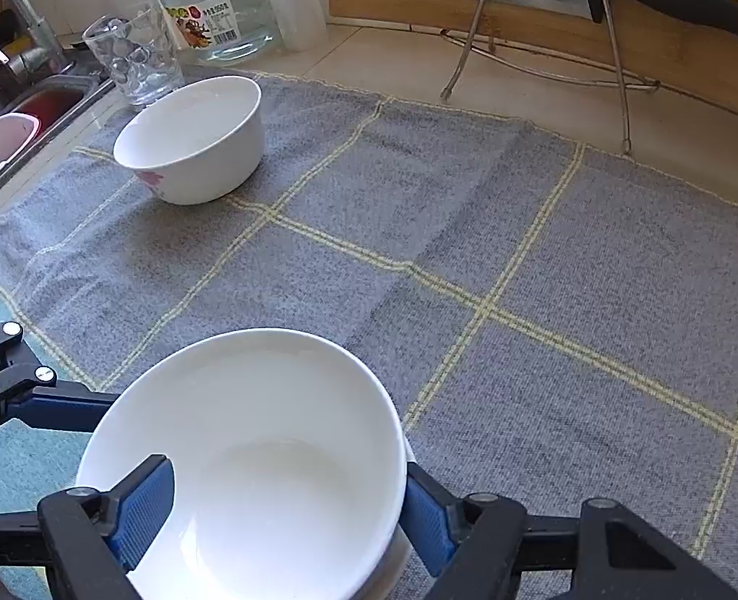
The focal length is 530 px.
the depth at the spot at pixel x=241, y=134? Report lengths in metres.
0.316 m
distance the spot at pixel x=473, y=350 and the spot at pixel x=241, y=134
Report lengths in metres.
0.189 m
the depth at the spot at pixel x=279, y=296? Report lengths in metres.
0.298 m
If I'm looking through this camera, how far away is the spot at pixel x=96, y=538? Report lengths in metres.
0.069 m
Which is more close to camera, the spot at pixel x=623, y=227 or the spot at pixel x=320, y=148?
the spot at pixel x=623, y=227
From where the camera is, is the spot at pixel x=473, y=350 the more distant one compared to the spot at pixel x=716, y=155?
no
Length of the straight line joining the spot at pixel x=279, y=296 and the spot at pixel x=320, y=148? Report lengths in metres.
0.136 m
